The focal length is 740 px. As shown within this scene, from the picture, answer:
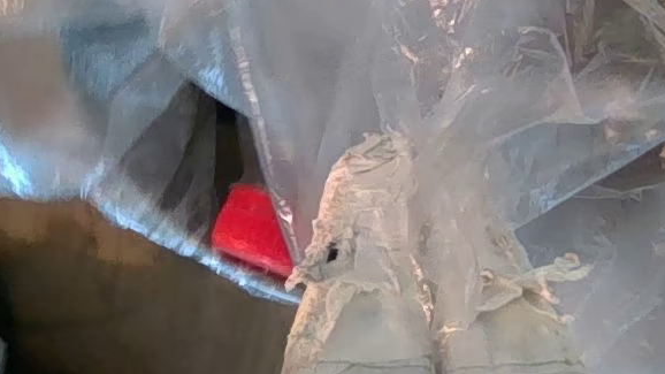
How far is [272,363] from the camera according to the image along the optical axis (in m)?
0.605

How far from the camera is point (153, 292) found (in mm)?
586

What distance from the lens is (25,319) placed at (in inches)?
23.60

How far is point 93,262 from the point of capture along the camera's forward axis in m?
0.579

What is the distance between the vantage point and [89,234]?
1.880 ft

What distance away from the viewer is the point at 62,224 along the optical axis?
1.870ft

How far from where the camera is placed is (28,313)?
23.54 inches
